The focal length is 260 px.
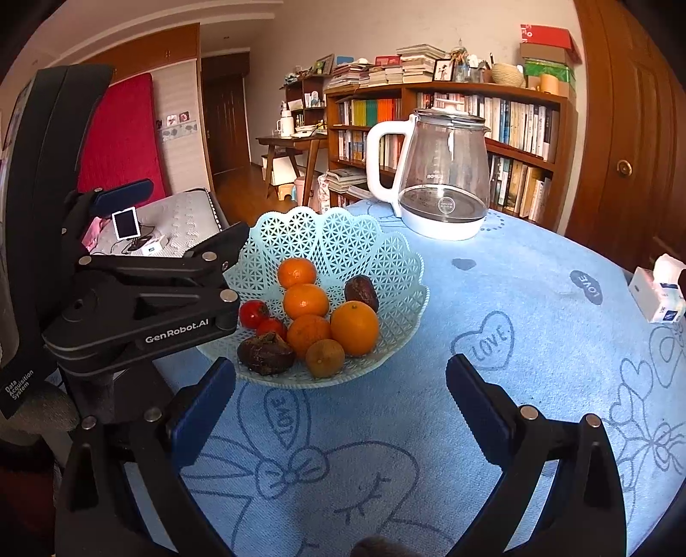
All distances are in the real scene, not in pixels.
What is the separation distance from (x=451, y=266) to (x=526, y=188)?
83.8 centimetres

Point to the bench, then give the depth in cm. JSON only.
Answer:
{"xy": [536, 343], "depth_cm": 20.5}

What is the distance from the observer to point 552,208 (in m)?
0.748

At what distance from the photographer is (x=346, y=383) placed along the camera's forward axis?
0.644 feet

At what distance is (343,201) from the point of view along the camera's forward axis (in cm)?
200.7

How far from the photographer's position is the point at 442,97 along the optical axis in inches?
38.07

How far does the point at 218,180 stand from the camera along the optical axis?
407.4cm

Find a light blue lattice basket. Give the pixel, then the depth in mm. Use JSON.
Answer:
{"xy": [377, 240], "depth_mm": 278}

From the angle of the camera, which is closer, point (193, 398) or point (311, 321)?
point (193, 398)

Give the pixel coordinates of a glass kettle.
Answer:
[442, 172]

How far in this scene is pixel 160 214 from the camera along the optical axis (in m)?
1.620

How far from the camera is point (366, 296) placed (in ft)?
0.734

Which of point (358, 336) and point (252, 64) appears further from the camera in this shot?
point (252, 64)

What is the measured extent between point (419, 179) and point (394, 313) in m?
0.220

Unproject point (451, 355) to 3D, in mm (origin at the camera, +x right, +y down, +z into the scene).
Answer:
(96, 64, 210)

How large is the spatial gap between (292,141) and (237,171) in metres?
3.318

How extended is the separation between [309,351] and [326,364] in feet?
0.054

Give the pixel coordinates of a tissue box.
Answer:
(656, 300)

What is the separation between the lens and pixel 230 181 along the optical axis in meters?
3.830

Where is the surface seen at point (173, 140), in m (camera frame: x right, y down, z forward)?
(-2.223, -1.879, 2.608)

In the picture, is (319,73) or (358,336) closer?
(358,336)
